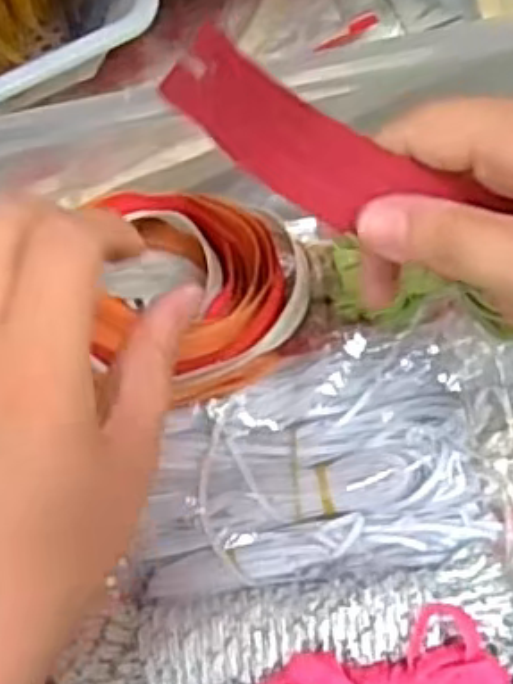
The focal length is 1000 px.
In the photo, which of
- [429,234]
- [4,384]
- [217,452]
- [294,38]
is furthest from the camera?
[294,38]

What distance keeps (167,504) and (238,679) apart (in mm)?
70

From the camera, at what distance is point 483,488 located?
386 mm

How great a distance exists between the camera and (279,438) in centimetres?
39.4

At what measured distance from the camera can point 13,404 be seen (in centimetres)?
22.9

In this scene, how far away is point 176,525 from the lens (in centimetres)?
38.4

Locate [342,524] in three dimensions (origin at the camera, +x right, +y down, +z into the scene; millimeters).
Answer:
(31, 67, 371)

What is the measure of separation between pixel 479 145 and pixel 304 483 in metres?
0.164

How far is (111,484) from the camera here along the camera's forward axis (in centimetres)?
25.3

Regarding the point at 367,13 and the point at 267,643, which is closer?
the point at 267,643

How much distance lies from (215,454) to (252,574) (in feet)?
0.153

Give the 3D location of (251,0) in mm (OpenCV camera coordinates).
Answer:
(-4, -263, 762)

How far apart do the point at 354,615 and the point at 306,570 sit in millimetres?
28

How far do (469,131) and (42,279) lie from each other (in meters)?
0.114

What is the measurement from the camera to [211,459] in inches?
15.11

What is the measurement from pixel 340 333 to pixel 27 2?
0.357 m

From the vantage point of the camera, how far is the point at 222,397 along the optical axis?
397 millimetres

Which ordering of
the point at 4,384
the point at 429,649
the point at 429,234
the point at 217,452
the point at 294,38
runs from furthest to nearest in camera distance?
the point at 294,38
the point at 217,452
the point at 429,649
the point at 429,234
the point at 4,384

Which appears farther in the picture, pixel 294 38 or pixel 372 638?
pixel 294 38

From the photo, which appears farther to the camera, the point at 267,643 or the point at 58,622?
the point at 267,643

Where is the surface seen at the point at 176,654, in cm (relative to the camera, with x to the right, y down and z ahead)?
(-2.9, 11.1, 35.5)

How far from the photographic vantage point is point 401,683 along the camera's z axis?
339mm

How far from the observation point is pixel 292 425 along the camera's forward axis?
15.61 inches
